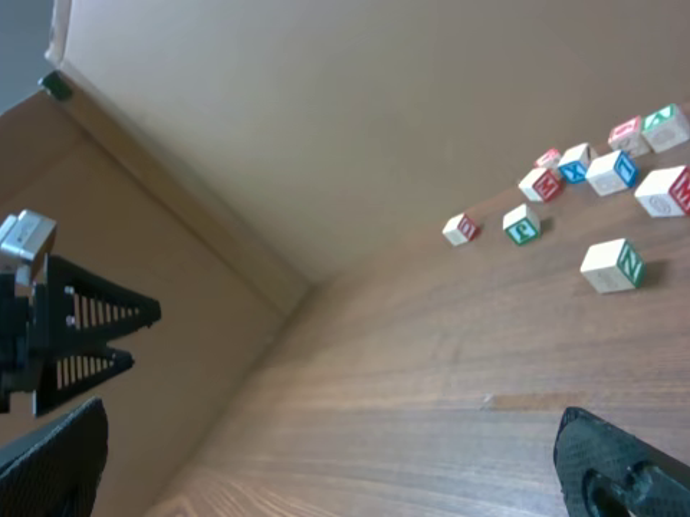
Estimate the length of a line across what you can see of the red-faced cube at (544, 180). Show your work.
Physical size ≈ 4.4 cm
Endpoints: (526, 196), (556, 172)
Size in the image = √((556 - 526)² + (196 - 172)²) = 38 px
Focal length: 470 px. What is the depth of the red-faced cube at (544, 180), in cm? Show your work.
Depth = focal length · physical size / size in the image = 470 · 4.4 / 38 = 54.4 cm
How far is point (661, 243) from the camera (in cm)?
37.5
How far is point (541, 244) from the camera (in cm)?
51.4
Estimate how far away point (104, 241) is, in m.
0.993
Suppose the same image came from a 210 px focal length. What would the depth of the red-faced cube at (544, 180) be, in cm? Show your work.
Depth = focal length · physical size / size in the image = 210 · 4.4 / 38 = 24.3 cm
